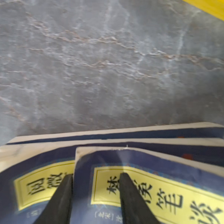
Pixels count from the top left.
How far must the arm move sideways so the gripper is aligned with the top yellow label at x=164, y=193?
2.0 inches to the right
